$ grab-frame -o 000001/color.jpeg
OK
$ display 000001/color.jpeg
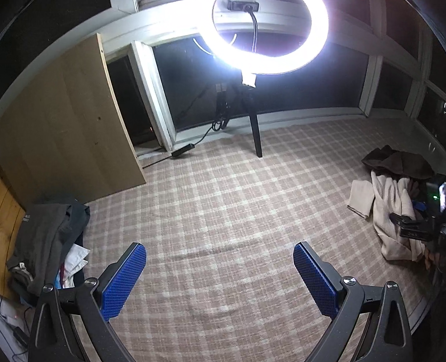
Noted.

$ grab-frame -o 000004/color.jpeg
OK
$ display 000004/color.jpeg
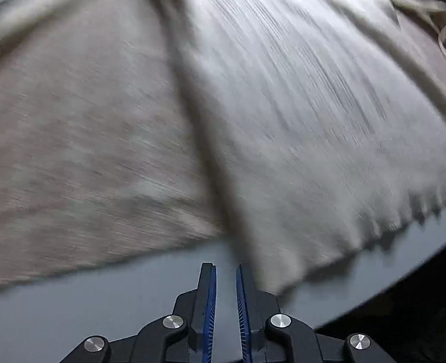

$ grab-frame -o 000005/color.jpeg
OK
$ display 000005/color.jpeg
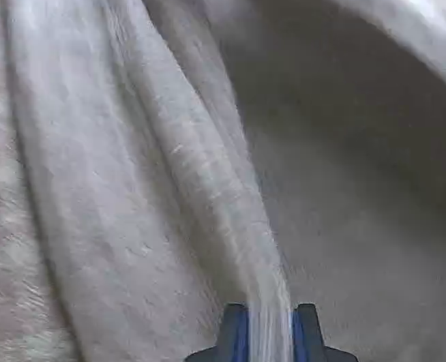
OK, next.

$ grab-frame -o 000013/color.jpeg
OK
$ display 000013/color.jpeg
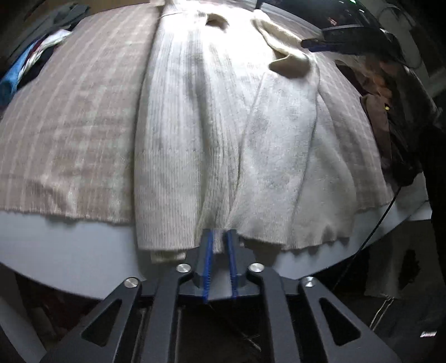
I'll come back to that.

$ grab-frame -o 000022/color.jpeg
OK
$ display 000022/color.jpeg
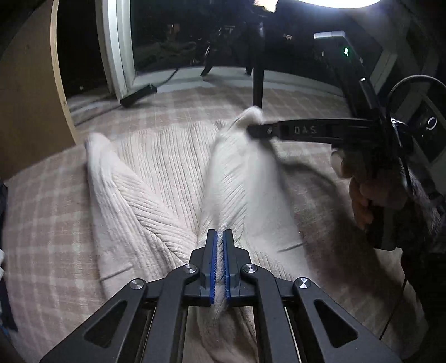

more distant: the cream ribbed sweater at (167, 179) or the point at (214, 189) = The cream ribbed sweater at (167, 179)
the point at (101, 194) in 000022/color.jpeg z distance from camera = 5.9 in
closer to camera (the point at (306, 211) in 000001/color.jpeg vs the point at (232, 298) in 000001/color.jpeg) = The point at (232, 298) in 000001/color.jpeg
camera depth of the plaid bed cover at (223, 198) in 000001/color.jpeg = 15.7 in
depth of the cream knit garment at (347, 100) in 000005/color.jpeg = 8.1 in
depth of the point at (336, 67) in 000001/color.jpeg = 18.5 in
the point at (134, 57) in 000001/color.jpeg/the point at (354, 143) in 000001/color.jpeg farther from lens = The point at (354, 143) in 000001/color.jpeg
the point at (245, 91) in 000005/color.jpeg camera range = 7.9 in
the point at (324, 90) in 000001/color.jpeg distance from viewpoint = 21.4 in
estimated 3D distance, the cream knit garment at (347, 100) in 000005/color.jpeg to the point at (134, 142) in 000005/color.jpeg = 4.3 in
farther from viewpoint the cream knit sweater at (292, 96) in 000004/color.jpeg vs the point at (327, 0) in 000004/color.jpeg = The point at (327, 0) in 000004/color.jpeg
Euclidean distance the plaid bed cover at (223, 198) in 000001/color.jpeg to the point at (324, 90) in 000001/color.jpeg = 22.6 in
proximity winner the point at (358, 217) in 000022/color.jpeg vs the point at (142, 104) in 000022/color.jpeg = The point at (358, 217) in 000022/color.jpeg
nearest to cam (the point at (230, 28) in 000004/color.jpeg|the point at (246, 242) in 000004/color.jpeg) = The point at (246, 242) in 000004/color.jpeg
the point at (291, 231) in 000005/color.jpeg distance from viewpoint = 7.0 in
